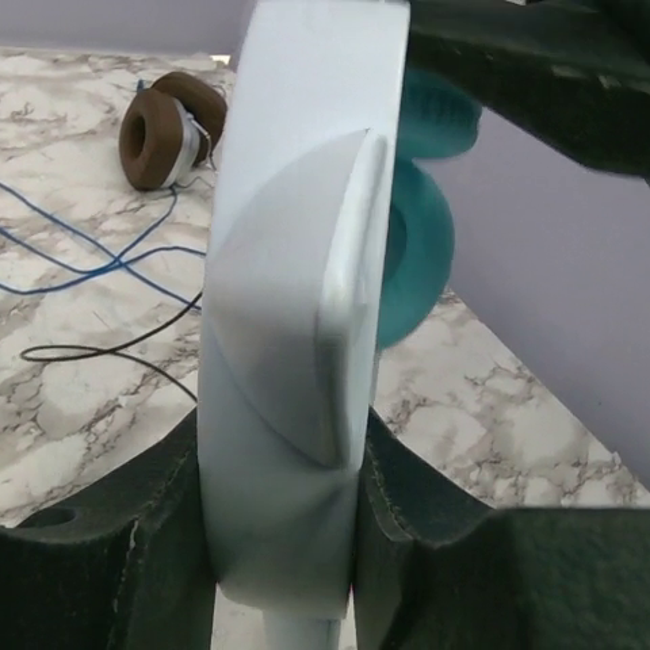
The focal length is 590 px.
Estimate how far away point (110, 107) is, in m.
0.57
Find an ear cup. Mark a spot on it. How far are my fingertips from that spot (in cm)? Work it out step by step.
Where the fingertips would meet: at (285, 406), depth ≈ 14.9 cm
Ear cup: at (150, 138), depth ≈ 47.6 cm
Ahead = object depth - fingertip depth = 47.6 - 14.9 = 32.7 cm
Right of the fingertips ≈ -12.6 cm
Down from the fingertips ≈ -17.6 cm
Straight-line distance = sqrt(ahead^2 + right^2 + down^2) = sqrt(32.7^2 + (-12.6)^2 + (-17.6)^2) = 39.2 cm
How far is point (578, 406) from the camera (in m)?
0.60
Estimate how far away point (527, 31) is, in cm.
13.6
